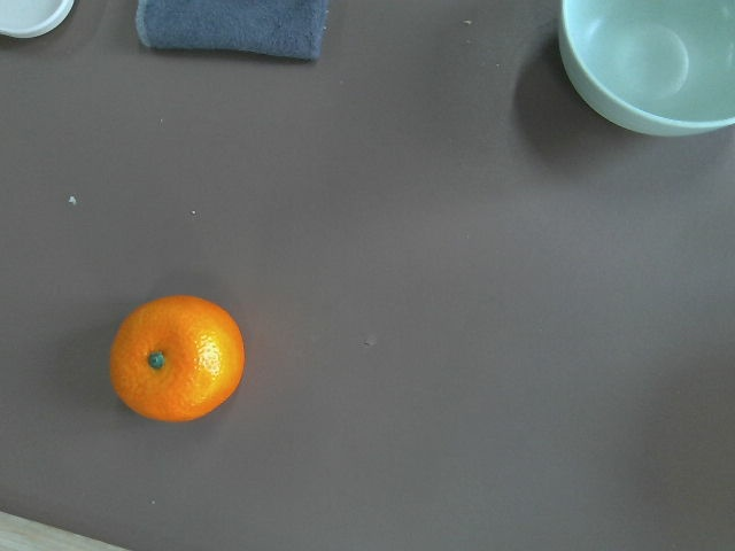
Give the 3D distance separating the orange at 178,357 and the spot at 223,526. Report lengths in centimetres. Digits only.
11.5
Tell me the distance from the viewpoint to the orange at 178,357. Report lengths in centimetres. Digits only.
28.2
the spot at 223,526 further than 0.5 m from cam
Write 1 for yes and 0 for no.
0
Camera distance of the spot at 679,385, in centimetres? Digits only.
31.3
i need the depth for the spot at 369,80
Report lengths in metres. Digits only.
0.350
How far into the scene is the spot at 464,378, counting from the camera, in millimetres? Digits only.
322
